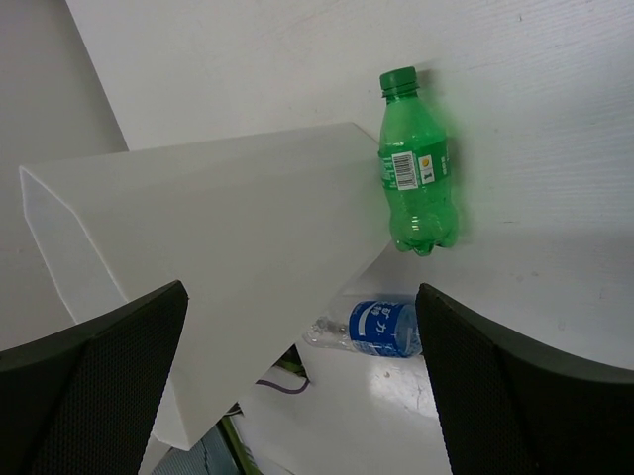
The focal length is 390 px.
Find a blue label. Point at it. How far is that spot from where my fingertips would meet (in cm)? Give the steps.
Where the fingertips would meet: pixel (300, 286), depth: about 14.9 cm
Blue label: pixel (372, 319), depth: about 43.9 cm
Ahead = object depth - fingertip depth = 43.9 - 14.9 = 29.0 cm
Right of the fingertips: about 6.9 cm
Down from the fingertips: about 6.9 cm
Total distance = sqrt(ahead^2 + right^2 + down^2) = sqrt(29.0^2 + 6.9^2 + 6.9^2) = 30.6 cm
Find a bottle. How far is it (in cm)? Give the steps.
Location: (412, 145)
Edges: (401, 69), (428, 254)
Size in the image = sqrt((428 - 401)^2 + (254 - 69)^2) = 187 px
Actual size: about 16.1 cm
Distance from the camera = focal length * actual size / size in the image = 390 * 16.1 / 187 = 33.6 cm
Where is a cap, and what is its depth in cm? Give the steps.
Location: (401, 79)
Edges: (380, 84), (416, 77)
Size in the image = sqrt((416 - 380)^2 + (84 - 77)^2) = 37 px
Actual size: about 2.9 cm
Distance from the camera = focal length * actual size / size in the image = 390 * 2.9 / 37 = 30.6 cm
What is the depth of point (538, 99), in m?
0.287
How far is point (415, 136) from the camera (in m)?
0.316
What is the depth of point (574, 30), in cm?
25.7
